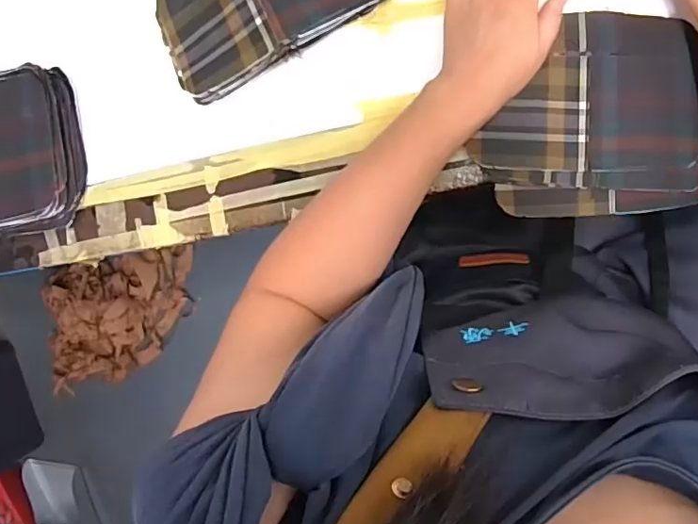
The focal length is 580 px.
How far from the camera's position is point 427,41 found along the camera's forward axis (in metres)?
0.446

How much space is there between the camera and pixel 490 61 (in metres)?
0.405

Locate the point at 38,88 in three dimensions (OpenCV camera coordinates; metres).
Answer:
(-0.308, -0.141, 0.480)

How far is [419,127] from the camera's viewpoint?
0.410 metres

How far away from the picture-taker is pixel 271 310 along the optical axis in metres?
0.407

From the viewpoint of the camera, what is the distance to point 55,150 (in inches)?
19.52

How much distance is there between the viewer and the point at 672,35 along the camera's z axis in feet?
1.292

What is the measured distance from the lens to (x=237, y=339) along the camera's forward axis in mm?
381

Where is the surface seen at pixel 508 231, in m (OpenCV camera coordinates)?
(0.161, -0.031, 0.571)

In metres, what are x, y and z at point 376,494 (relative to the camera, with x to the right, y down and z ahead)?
(0.006, 0.097, 0.229)

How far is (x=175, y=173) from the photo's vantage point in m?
0.513

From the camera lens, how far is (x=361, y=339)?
30.1 centimetres
